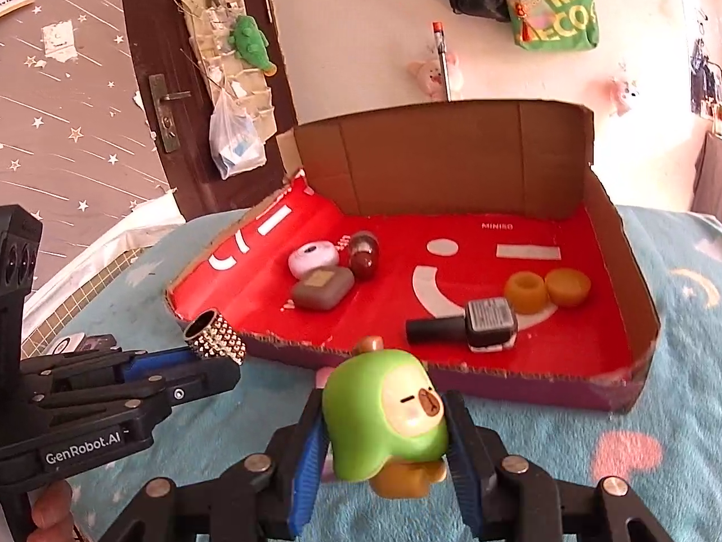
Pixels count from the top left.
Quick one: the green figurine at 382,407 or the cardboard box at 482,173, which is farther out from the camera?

The cardboard box

